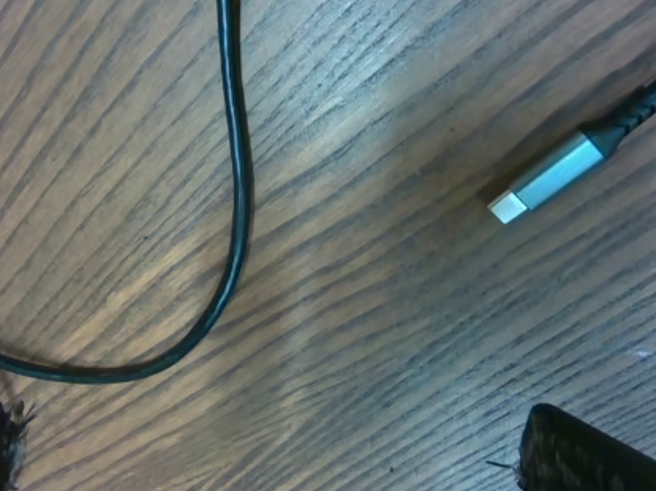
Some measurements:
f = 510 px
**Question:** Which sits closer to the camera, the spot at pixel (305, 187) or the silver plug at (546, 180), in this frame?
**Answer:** the silver plug at (546, 180)

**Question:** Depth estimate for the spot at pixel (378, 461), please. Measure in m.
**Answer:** 0.168 m

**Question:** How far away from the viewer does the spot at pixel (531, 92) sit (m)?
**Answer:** 0.133 m

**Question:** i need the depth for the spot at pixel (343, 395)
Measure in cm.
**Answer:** 16.5 cm

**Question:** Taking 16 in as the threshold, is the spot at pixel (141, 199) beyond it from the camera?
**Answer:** no

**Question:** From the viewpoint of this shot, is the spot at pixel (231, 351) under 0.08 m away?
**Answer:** no

